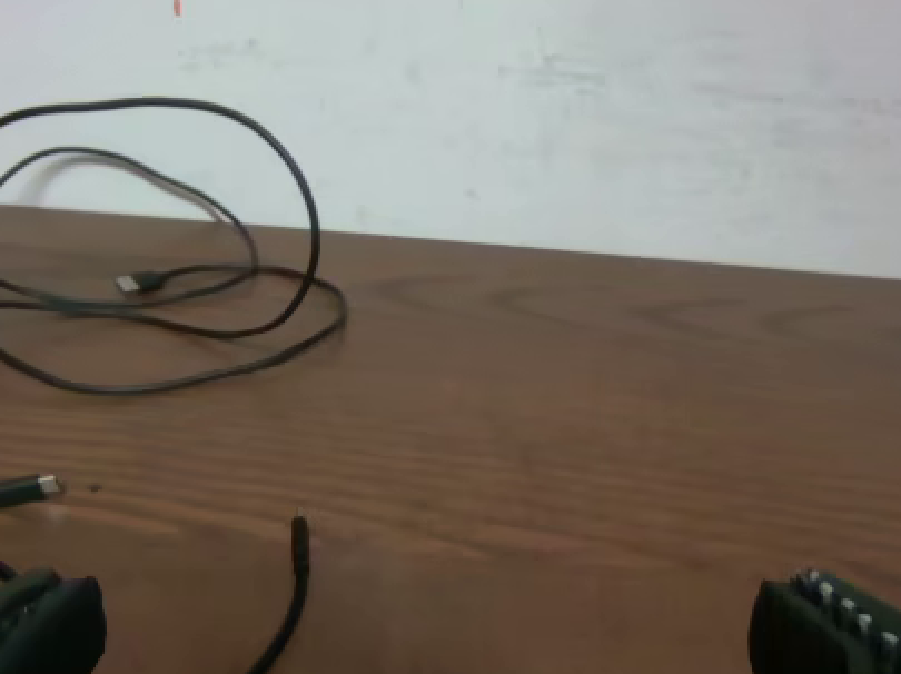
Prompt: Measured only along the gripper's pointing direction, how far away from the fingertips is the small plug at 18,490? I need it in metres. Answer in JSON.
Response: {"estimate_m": 0.19}

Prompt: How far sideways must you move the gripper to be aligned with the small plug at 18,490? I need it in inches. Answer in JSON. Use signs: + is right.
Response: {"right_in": -7}

